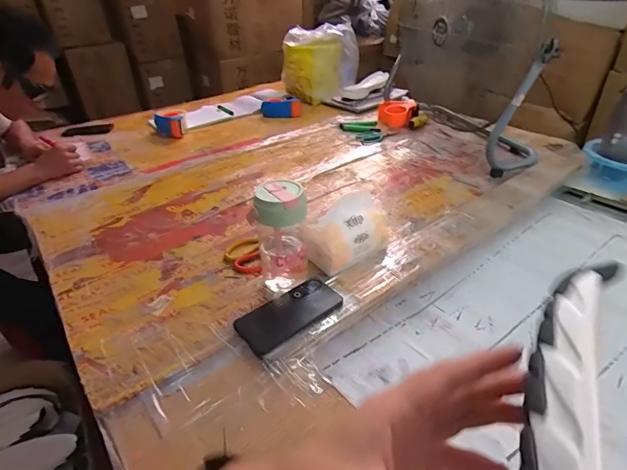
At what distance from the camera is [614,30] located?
1694mm

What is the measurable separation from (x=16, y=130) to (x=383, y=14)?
209.4cm

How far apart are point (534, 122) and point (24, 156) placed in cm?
214.6

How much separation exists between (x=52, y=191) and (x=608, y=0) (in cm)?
228.8

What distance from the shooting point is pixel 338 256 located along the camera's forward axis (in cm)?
70.3

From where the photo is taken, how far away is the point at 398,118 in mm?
1384

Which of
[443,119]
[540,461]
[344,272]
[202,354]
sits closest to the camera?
[540,461]

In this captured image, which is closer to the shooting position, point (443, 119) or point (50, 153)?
point (50, 153)

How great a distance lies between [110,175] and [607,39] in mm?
2037

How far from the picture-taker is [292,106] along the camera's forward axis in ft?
4.926

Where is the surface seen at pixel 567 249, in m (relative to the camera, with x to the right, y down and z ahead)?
(0.525, 0.031, 0.826)

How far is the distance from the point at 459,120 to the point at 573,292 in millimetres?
1304

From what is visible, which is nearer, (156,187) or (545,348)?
(545,348)

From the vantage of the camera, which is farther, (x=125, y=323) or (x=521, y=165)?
(x=521, y=165)

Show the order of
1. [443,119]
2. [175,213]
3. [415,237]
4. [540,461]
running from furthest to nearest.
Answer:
[443,119]
[175,213]
[415,237]
[540,461]

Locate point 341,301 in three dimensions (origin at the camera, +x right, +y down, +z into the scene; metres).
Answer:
(0.045, 0.109, 0.647)

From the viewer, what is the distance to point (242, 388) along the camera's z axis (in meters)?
0.538

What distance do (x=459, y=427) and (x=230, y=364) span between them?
1.354 feet

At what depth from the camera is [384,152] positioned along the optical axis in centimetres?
120.5

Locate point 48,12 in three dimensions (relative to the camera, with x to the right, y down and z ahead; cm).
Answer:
(-145.0, -121.4, 219.7)

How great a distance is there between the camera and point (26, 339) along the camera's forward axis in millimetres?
1503

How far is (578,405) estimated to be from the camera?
0.143 meters

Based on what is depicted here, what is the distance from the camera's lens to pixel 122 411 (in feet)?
1.679
